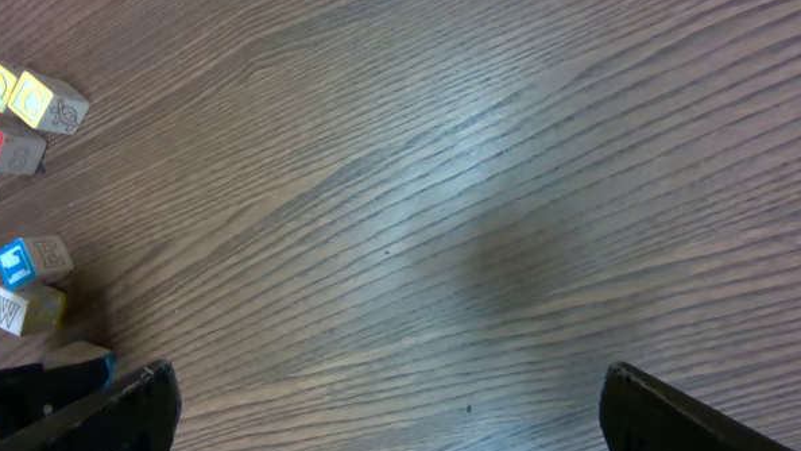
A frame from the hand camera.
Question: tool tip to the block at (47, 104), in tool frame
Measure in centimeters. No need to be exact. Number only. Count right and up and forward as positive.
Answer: [-23, 2, 23]

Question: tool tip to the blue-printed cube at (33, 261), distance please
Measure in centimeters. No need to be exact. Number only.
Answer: 33

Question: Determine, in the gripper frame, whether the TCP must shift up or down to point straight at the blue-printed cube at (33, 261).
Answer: down

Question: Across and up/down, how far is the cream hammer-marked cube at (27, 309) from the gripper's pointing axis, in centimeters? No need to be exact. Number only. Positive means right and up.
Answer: [-26, -11]

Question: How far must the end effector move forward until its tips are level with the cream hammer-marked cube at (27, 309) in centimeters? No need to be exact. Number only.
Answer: 18

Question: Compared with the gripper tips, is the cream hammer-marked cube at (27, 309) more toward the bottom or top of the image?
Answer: top

